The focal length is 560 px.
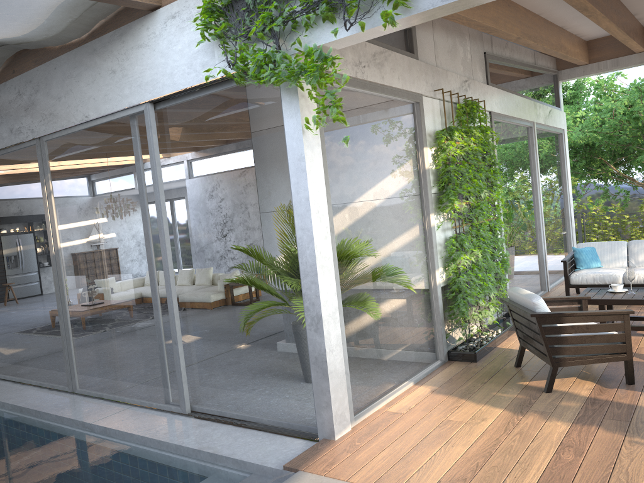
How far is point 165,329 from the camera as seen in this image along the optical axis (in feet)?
16.2

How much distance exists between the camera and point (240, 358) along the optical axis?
14.9ft

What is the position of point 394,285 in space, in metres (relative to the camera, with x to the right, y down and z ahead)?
(0.63, 0.38, 4.87)

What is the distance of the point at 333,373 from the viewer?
3971 millimetres

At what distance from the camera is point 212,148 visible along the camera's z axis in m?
4.49

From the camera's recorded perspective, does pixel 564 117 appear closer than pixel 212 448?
No

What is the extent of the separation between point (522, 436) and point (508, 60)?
573 cm

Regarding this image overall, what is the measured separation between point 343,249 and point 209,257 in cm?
116

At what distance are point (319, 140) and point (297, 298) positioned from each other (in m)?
1.16

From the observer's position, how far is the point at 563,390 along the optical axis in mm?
4434

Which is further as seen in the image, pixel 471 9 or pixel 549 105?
pixel 549 105

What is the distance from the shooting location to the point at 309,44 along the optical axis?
371cm

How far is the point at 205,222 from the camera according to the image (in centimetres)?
463

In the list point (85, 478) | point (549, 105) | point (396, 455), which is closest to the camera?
point (396, 455)

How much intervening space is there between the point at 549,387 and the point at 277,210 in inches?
101

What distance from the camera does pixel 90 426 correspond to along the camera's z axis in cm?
497

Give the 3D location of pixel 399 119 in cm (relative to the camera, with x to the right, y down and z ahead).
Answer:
(71, -112, 512)

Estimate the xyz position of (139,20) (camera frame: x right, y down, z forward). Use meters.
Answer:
(-1.54, -1.86, 4.69)

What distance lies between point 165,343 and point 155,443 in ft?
2.91

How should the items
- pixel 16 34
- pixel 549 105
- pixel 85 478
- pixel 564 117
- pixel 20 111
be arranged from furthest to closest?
pixel 564 117
pixel 549 105
pixel 20 111
pixel 16 34
pixel 85 478

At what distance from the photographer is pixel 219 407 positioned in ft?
15.7

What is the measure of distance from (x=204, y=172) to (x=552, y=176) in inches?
276

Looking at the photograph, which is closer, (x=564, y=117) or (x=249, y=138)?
(x=249, y=138)
